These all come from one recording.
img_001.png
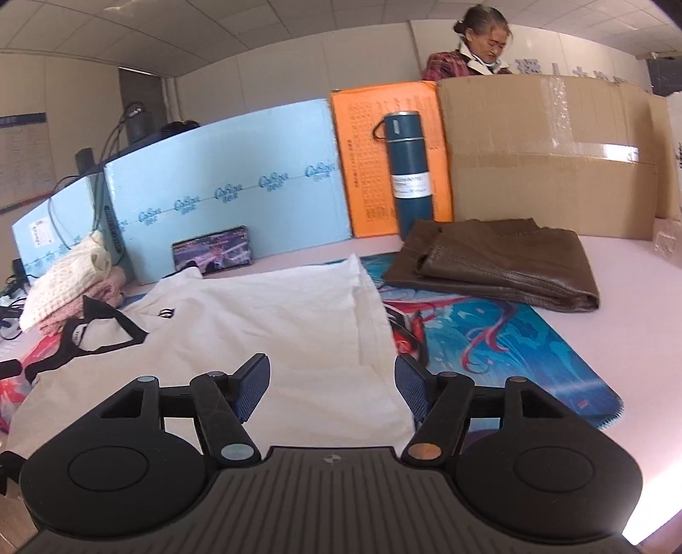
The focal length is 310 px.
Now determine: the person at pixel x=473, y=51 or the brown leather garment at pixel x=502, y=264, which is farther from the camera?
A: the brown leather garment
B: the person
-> B
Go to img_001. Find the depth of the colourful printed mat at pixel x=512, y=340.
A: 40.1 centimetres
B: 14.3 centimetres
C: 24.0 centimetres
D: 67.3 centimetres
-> C
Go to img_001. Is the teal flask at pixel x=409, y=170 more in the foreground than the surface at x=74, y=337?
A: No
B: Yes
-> A
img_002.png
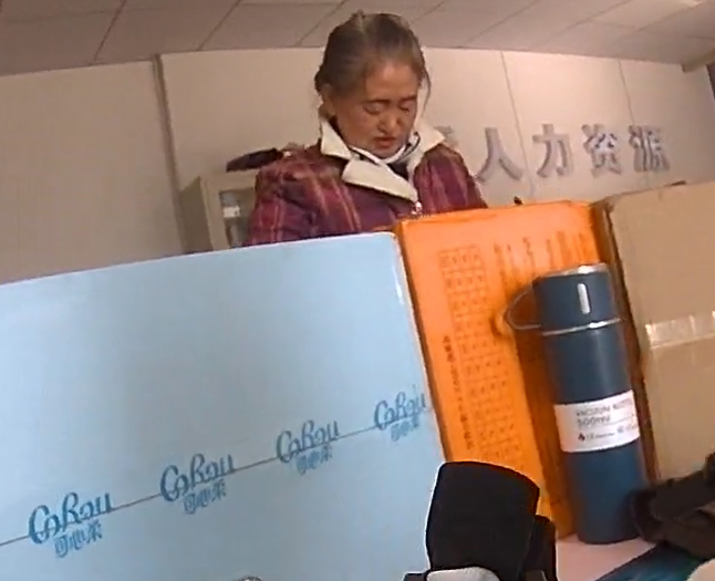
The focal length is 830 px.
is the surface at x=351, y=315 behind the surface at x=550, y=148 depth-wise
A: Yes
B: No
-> B
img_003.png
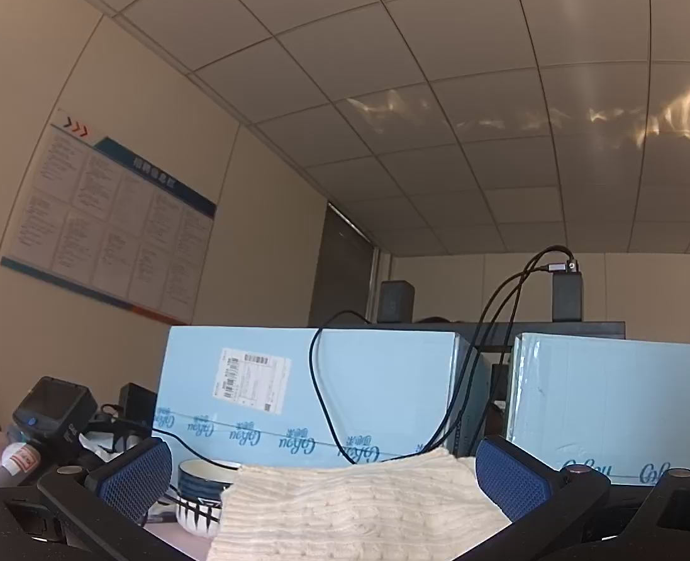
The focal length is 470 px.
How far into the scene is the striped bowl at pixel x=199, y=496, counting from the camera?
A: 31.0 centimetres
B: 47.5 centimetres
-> B
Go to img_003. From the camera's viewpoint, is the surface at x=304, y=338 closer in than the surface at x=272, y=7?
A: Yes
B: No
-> A
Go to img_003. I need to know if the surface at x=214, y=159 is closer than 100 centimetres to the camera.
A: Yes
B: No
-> B
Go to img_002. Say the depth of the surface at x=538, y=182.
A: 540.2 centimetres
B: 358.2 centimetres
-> A
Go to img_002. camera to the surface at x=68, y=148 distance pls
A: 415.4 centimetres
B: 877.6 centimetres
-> A
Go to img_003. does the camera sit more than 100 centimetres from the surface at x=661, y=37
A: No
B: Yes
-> B
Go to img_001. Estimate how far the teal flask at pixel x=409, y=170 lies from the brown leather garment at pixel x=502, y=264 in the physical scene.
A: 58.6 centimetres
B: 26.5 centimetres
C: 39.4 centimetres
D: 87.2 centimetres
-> B
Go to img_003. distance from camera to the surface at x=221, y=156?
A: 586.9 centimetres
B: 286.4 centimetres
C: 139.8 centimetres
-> B
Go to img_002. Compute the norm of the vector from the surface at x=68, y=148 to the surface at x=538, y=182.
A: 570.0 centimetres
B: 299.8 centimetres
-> B
